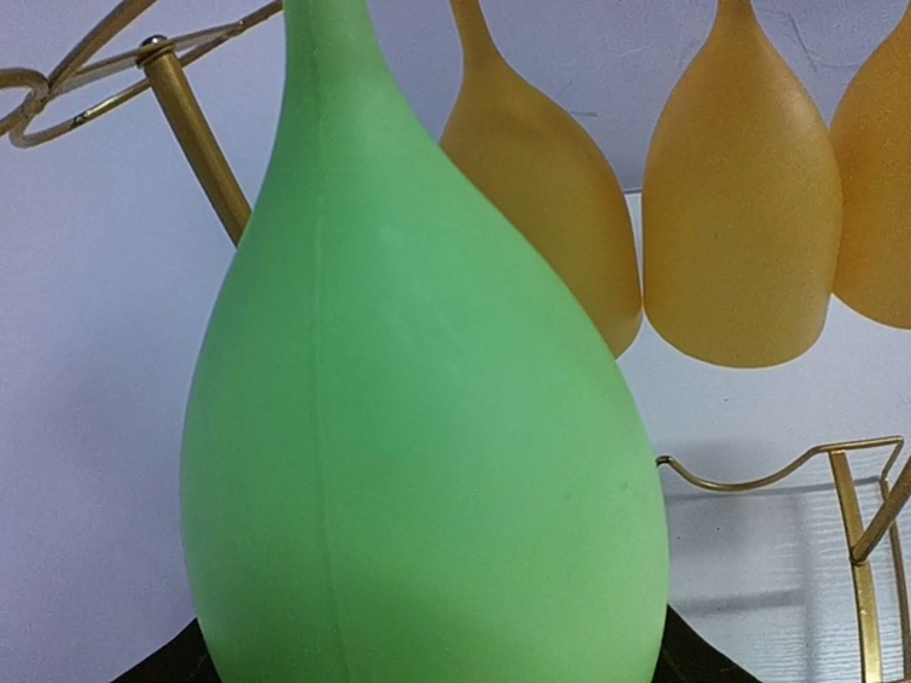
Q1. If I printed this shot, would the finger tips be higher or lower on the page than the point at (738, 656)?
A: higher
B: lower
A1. A

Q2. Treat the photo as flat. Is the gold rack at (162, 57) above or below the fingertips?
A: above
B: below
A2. A

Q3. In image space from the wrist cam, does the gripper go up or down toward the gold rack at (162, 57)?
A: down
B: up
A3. B

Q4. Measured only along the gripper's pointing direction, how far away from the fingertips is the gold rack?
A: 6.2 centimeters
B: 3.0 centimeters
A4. A

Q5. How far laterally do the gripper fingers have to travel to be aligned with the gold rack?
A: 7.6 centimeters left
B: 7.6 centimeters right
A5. A

